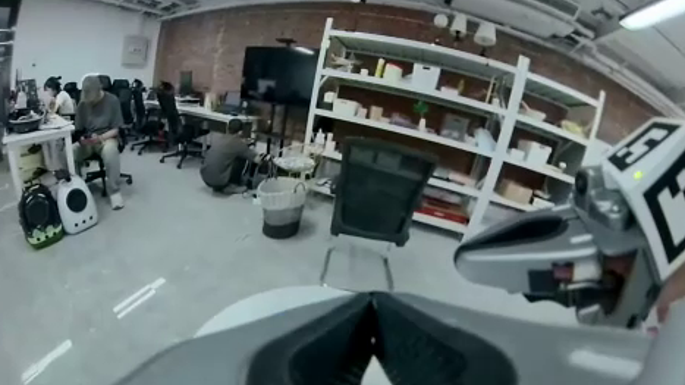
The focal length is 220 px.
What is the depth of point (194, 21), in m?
2.946
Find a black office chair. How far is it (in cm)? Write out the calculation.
Position in the image: (377, 197)
Edges: (334, 195), (412, 223)
Span in the image = √((412 - 334)² + (223 - 195)²) = 83 px
Real span ≈ 46.8 cm
Distance = focal length · real span / span in the image = 220 · 46.8 / 83 = 124.0 cm
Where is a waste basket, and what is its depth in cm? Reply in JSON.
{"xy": [279, 209], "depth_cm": 160.1}
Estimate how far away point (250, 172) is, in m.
2.444
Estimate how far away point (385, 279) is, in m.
1.496
